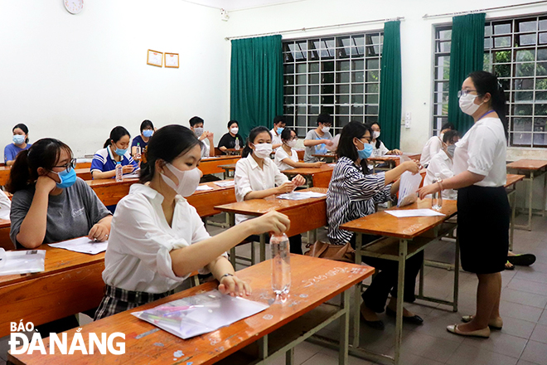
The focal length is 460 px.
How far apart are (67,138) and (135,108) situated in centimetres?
130

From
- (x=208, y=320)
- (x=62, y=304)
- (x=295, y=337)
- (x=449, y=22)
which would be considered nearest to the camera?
(x=208, y=320)

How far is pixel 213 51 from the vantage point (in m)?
9.04

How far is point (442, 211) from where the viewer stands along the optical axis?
284 centimetres

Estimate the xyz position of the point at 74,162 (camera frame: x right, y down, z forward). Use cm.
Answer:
(-98, -10, 228)

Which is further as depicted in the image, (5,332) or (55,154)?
(55,154)

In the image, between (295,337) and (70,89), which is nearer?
(295,337)

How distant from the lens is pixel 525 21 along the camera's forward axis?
6371mm

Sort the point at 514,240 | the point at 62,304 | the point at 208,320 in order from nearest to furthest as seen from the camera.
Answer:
the point at 208,320
the point at 62,304
the point at 514,240

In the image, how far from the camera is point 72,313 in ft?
6.08

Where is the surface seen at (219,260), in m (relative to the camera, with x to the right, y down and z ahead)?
(-0.19, 0.27, 1.58)

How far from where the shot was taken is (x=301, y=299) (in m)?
1.42

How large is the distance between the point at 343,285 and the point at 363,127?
1569 mm

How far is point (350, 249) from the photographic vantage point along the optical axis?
102 inches

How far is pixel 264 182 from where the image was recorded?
141 inches

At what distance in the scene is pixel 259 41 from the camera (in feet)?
28.6

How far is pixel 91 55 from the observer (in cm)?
709

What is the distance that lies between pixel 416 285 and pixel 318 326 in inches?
82.5

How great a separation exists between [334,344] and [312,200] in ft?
3.36

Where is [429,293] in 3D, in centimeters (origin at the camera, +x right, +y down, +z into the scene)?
(112, 79, 331)

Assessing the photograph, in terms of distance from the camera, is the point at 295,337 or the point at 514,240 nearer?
the point at 295,337

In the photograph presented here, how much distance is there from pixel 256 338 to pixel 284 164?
4345 millimetres

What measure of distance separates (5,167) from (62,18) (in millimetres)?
2593
